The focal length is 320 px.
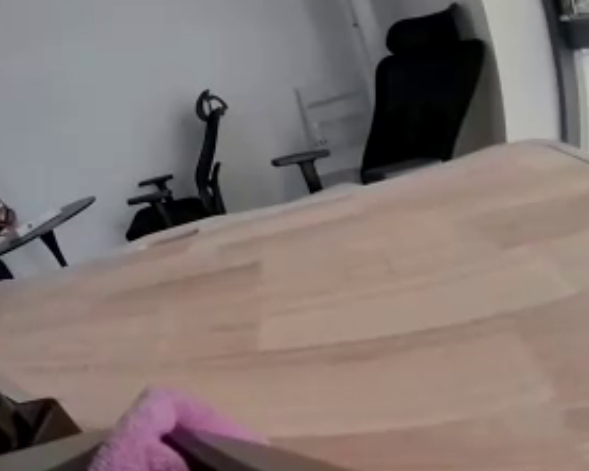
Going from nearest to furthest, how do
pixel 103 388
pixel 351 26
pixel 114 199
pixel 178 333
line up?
pixel 103 388
pixel 178 333
pixel 351 26
pixel 114 199

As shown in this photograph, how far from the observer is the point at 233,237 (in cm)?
47.5

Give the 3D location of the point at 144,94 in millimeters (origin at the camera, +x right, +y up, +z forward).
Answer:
(-895, 946, 1869)

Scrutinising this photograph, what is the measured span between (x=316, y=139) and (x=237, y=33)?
789mm

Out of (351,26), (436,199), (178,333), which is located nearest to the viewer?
(178,333)

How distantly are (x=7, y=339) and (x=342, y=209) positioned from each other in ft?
1.742

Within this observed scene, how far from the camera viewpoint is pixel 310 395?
0.200 meters

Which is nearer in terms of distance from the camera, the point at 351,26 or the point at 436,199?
the point at 436,199

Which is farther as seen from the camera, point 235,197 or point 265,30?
point 235,197

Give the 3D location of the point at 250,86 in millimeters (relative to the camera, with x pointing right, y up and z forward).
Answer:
(-218, 914, 1943)

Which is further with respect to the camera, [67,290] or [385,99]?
[385,99]

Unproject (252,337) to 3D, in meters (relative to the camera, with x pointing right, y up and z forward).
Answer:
(-0.031, -0.085, 0.263)

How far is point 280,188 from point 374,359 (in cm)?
202.7

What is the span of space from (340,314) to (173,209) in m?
1.769

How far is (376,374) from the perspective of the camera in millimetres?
208

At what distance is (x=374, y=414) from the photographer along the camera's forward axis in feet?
0.591

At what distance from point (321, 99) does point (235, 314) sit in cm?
192.9

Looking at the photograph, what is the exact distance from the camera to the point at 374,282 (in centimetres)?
30.3

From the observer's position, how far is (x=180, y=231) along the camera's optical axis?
0.573 meters

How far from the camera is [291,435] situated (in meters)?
0.173

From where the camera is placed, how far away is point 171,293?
0.362 m

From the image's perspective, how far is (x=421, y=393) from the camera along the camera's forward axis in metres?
0.188

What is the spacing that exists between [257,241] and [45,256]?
2.632 m
